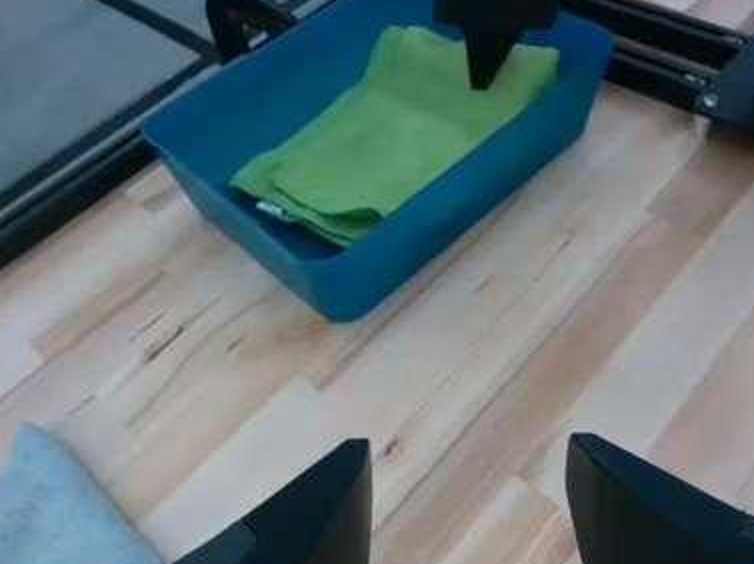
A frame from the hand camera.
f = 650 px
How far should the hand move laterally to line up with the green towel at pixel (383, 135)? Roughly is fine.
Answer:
left: 3 cm
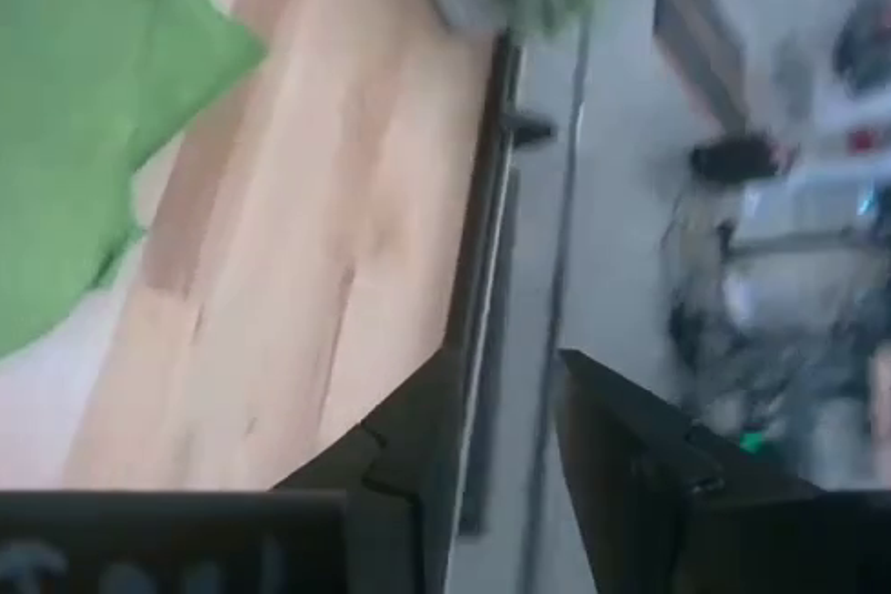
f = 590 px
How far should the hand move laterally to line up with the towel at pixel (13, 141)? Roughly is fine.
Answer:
left: 21 cm
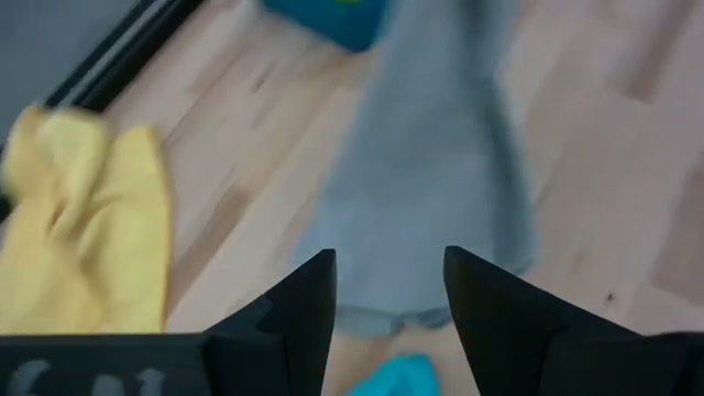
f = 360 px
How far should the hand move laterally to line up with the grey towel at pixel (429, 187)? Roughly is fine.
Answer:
right: 5 cm
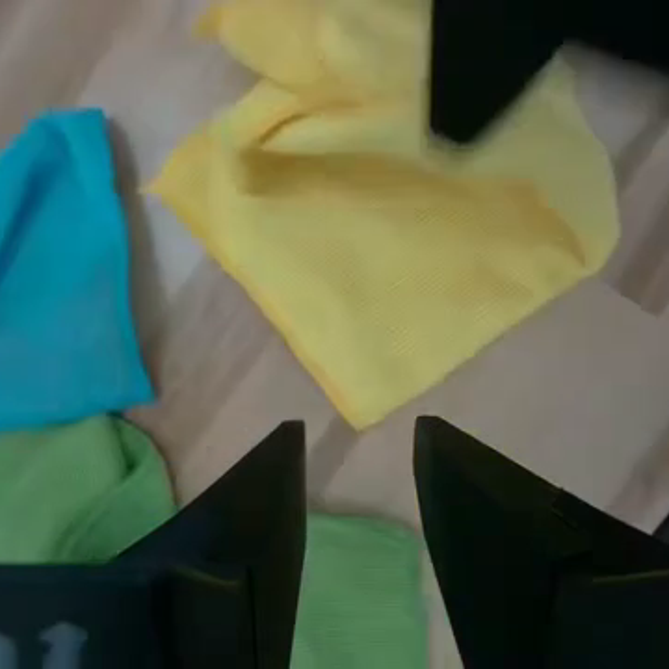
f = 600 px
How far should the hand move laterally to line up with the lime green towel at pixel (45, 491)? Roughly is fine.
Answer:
left: 12 cm
